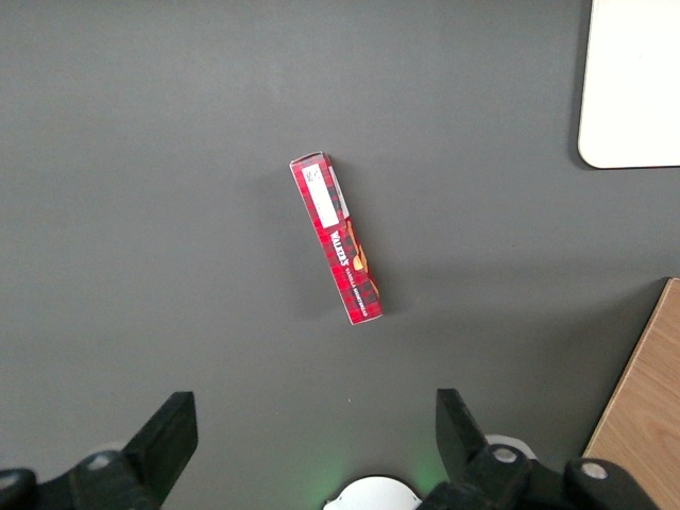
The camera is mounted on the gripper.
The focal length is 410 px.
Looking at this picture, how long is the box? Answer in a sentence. It measures roughly 21.3 cm.
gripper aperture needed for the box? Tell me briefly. Around 4.2 cm, I'd say.
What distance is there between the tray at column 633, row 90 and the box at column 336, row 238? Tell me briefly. Somewhere around 42.6 cm.
